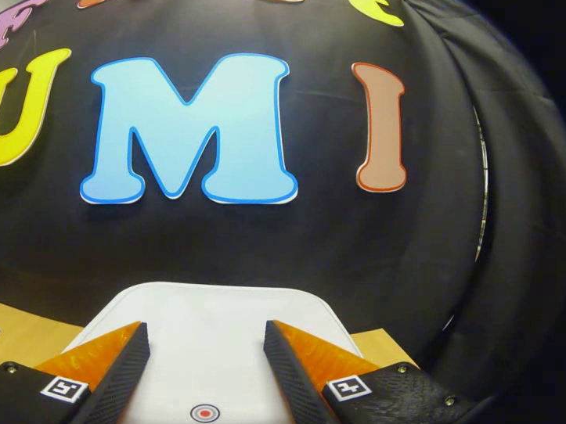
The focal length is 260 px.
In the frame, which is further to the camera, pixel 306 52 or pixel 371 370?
pixel 306 52

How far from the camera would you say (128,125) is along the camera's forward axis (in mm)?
308

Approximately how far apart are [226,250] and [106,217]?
0.214m

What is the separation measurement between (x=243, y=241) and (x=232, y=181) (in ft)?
0.375

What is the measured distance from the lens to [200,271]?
1.285ft

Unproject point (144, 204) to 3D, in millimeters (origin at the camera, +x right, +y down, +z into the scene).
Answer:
(-211, -15, 339)

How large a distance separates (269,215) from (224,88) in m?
0.242

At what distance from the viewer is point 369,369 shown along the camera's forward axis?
0.294ft

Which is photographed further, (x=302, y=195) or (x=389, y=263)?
(x=389, y=263)

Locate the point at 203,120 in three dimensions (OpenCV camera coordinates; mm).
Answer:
(-110, -159, 336)

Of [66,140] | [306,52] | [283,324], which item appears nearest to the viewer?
[283,324]

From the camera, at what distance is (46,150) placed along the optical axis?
0.281 m

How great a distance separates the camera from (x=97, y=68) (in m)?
0.284

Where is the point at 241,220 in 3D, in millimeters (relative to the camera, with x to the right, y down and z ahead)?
(-65, 16, 387)

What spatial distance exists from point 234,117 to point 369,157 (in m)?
0.257

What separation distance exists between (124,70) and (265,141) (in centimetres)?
28.6

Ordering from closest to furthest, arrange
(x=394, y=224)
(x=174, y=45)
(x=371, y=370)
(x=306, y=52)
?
1. (x=371, y=370)
2. (x=174, y=45)
3. (x=306, y=52)
4. (x=394, y=224)

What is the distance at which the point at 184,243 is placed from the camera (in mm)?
373

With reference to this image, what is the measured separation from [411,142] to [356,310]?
1.457ft

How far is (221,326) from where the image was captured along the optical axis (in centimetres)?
18.5

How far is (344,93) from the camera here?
0.408 metres

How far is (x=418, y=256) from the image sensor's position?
1.794 feet

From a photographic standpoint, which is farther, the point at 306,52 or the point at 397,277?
the point at 397,277
